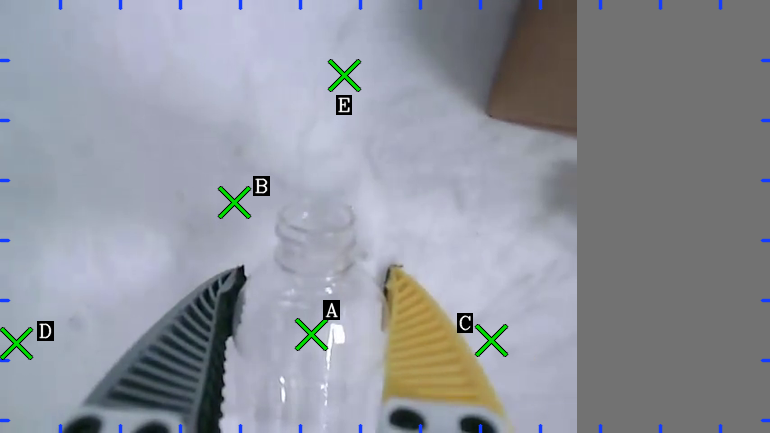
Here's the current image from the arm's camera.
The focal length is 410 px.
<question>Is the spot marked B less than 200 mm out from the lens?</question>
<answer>Yes.</answer>
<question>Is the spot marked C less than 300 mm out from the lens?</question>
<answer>Yes.</answer>
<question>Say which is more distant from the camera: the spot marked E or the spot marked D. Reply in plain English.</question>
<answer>When the spot marked E and the spot marked D are compared by camera distance, the farther is the spot marked D.</answer>
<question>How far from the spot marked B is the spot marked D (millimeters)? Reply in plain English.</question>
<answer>The spot marked B lies at a distance from the spot marked D of about 101 mm.</answer>
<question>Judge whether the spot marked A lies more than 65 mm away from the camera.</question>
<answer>Yes.</answer>
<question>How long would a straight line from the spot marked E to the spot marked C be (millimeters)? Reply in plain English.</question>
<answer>A straight line from the spot marked E to the spot marked C would be 113 mm long.</answer>
